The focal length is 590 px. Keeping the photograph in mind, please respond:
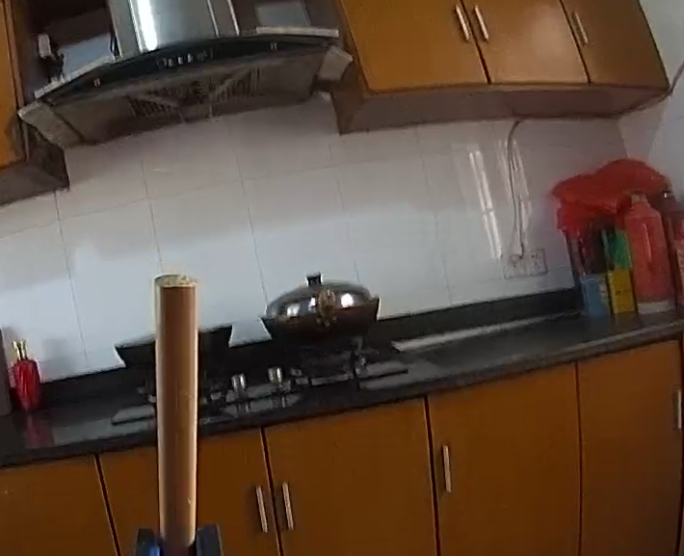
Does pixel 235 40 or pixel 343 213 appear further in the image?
pixel 343 213

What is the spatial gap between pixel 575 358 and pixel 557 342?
93mm

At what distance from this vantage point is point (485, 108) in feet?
5.921

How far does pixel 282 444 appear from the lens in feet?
4.056

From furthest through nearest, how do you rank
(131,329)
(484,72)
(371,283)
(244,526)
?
1. (371,283)
2. (131,329)
3. (484,72)
4. (244,526)

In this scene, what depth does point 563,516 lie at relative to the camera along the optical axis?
135.8 cm

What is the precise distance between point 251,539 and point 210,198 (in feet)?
3.361

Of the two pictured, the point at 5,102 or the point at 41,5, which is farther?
the point at 41,5

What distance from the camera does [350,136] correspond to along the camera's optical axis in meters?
1.882

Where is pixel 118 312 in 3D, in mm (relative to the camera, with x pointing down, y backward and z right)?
(97, -1719, -677)

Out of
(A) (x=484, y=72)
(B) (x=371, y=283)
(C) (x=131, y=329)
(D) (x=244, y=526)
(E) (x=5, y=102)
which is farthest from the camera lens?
(B) (x=371, y=283)

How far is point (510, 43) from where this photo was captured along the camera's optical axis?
5.281ft

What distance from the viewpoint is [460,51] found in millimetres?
1578

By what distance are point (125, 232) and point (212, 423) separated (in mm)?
796

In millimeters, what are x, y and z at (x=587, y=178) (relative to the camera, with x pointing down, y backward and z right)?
(-365, -1918, 856)

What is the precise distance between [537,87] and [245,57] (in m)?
0.833

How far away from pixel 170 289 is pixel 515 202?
1997mm

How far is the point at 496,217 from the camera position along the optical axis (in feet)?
6.398

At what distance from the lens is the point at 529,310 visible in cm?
192.7

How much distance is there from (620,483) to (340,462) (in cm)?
77.9

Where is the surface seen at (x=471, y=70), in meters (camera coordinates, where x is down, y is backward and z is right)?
(-0.581, -1.580, 0.386)

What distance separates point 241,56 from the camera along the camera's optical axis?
1406mm
